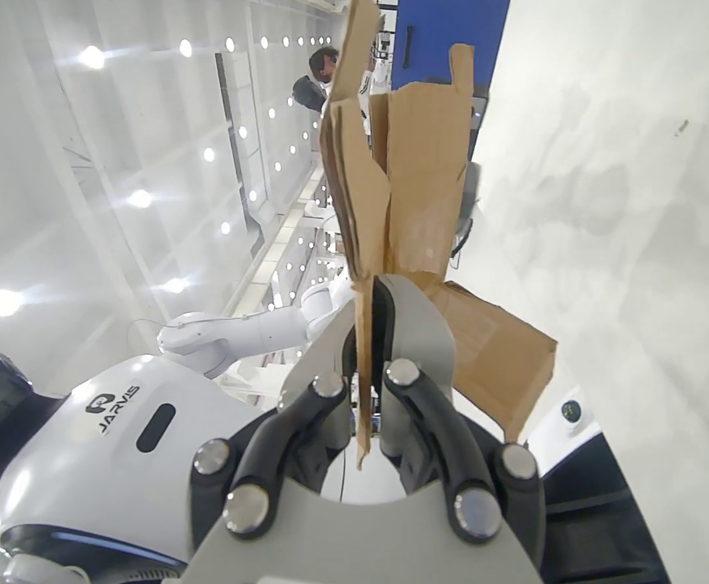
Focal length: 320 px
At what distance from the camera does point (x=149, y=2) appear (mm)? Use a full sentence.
The estimated depth of point (x=149, y=2) from the camera is 3846 mm.
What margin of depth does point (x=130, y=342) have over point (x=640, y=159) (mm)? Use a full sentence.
Behind point (x=640, y=159), at a greater camera distance, sits point (x=130, y=342), by 4241 mm.
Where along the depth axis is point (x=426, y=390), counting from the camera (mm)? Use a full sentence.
Along the camera's viewing axis, point (x=426, y=390) is 81 mm out.
